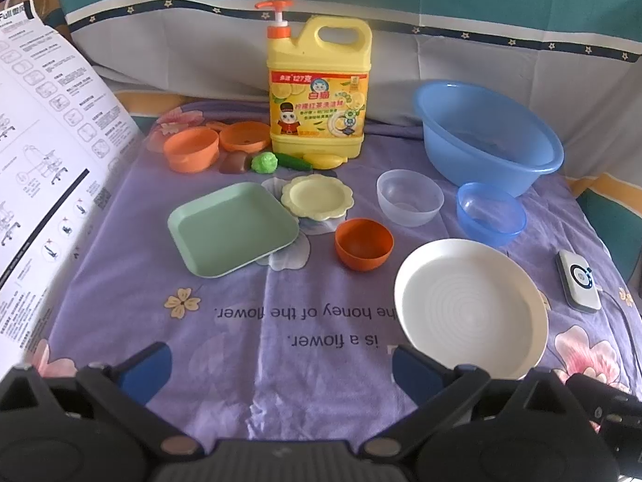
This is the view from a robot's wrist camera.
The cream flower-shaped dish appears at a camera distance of 47cm.
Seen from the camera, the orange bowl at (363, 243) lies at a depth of 39cm.
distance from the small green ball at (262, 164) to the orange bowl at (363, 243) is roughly 20cm
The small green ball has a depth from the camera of 50cm.
